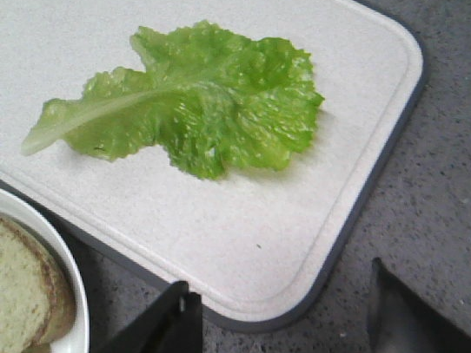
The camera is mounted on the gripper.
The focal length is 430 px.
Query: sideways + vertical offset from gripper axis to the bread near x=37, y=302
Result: 117 mm left / 51 mm down.
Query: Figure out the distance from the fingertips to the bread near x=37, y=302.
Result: 148 mm.
